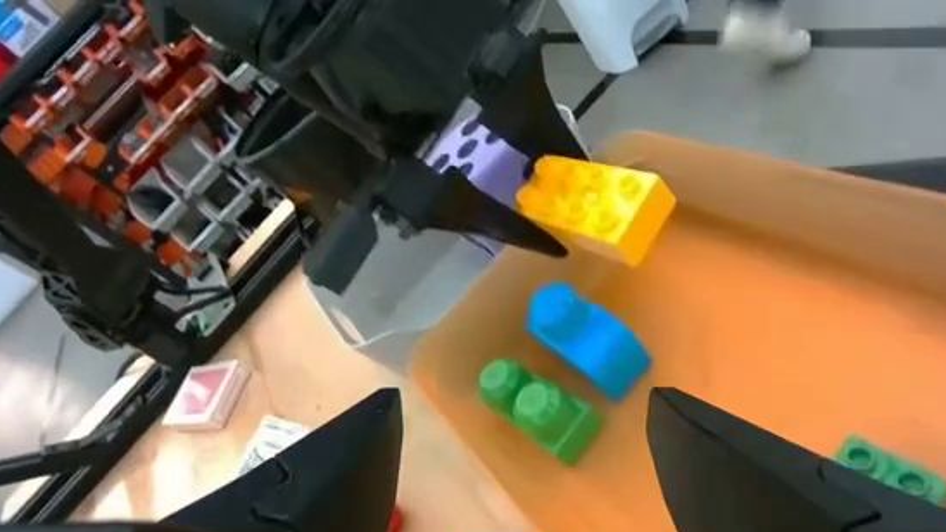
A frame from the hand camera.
Tell me the along-axis distance from the gripper's tips to the green brick at column 539, row 410. Round it.
Answer:
14 cm
State the lateral offset of the orange bin at column 882, row 311 with respect to the gripper tips. Round it.
Answer:
17 cm right
What planar nudge makes the fingers point straight at the green brick at column 539, row 410? Round it.
Answer:
2 cm right and 8 cm down
You're trying to reach the blue brick at column 587, row 337. Move left or right?
Answer:
Right
how far is the orange bin at column 882, row 311 in front of gripper along the direction its pointing
Round it.
Answer:
13 cm
How far must the end effector move forward until its tips are level with the blue brick at column 587, row 337? Round it.
Answer:
16 cm
